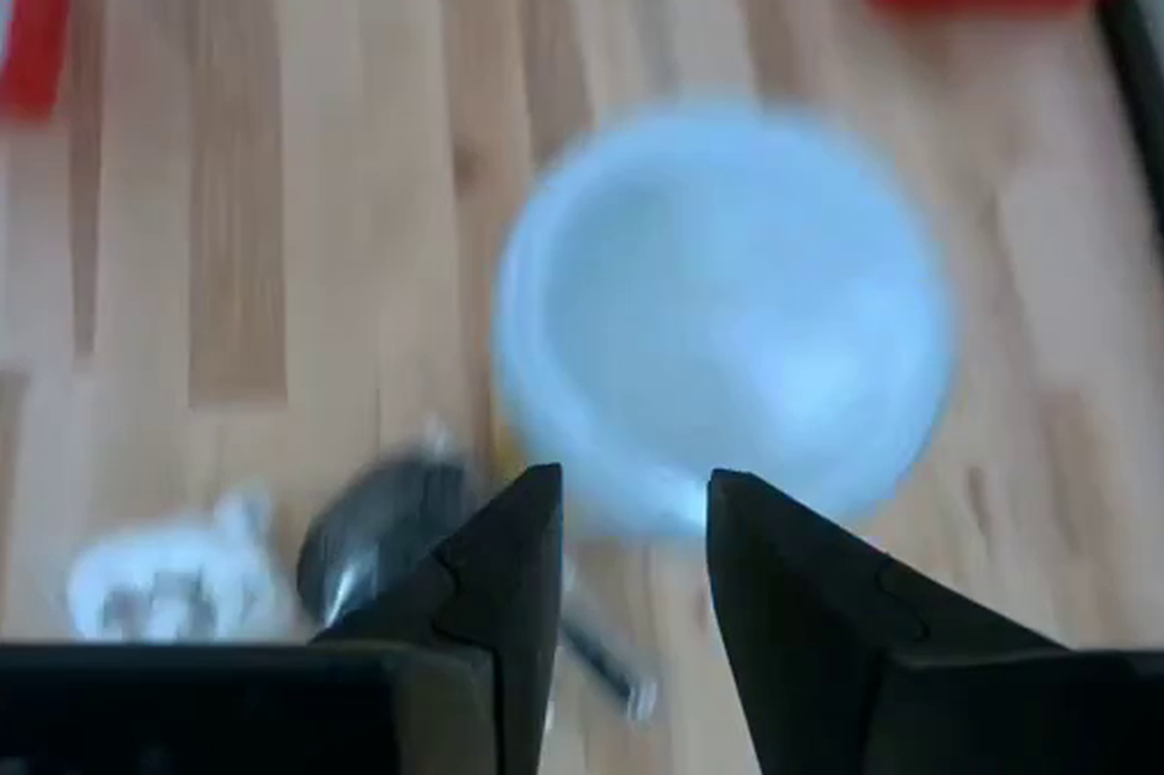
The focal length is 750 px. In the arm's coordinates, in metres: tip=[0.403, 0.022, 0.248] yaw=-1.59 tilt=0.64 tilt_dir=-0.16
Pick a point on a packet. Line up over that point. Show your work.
Packet: pixel (173, 580)
Going straight down, the gripper lands at: (588, 517)
Offset right in the image ~ -0.146 m
Offset up in the image ~ -0.015 m
Image right, in the arm's axes = (cos(yaw), sin(yaw)) = (cos(-1.59), sin(-1.59)) = (-0.019, -1.000)
Image up, in the arm's axes = (-sin(yaw), cos(yaw)) = (1.000, -0.019)
Move = offset right * image right + offset up * image up = -0.146 * (-0.019, -1.000) + (-0.015) * (1.000, -0.019) = (-0.012, 0.146) m
New position = tip + move = (0.403, 0.022) + (-0.012, 0.146) = (0.391, 0.168) m
Length of the move = sqrt((-0.012)**2 + 0.146**2) = 0.146 m
Already lined up (within 0.02 m)? 0.146 >= 0.02, so no
